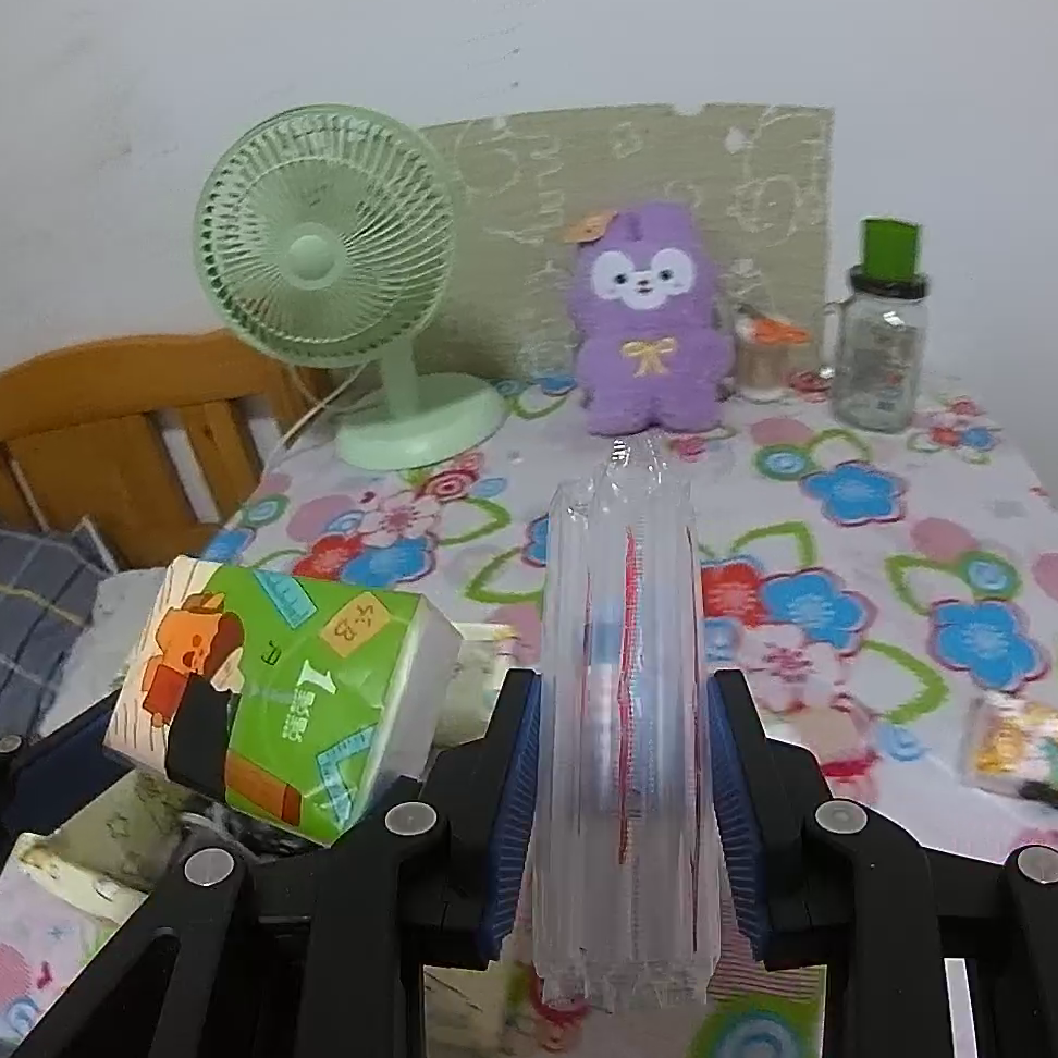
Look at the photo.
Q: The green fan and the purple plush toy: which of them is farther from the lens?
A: The purple plush toy
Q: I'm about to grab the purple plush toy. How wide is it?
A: Approximately 12.0 centimeters
